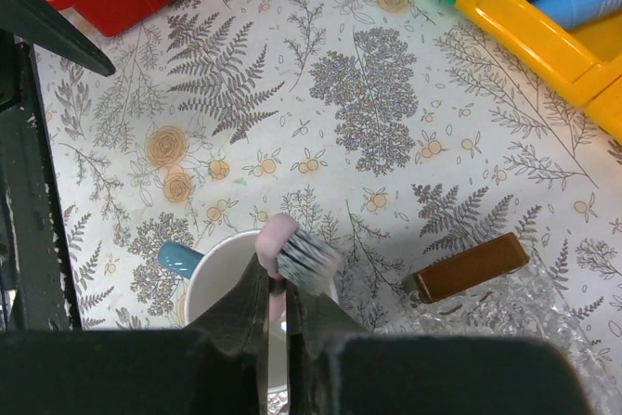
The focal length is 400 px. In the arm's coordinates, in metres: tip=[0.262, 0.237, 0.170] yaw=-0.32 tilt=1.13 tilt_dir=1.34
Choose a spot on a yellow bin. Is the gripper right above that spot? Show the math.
Yellow bin: pixel (574, 63)
Going straight down, the gripper lands at: (325, 287)
Gap right in the picture ≈ 0.176 m
Gap up in the picture ≈ 0.142 m
Picture right, in the arm's axes = (cos(yaw), sin(yaw)) = (cos(-0.32), sin(-0.32)) = (0.949, -0.315)
Picture up, in the arm's axes = (-sin(yaw), cos(yaw)) = (0.315, 0.949)
Move = gap right × picture right + gap up × picture up = 0.176 × (0.949, -0.315) + 0.142 × (0.315, 0.949) = (0.212, 0.079) m
Goal = tip + move = (0.262, 0.237) + (0.212, 0.079) = (0.474, 0.316) m
Distance to move = √(0.212² + 0.079²) = 0.226 m
Lined up (within 0.02 m)? 0.226 ≥ 0.02, so no
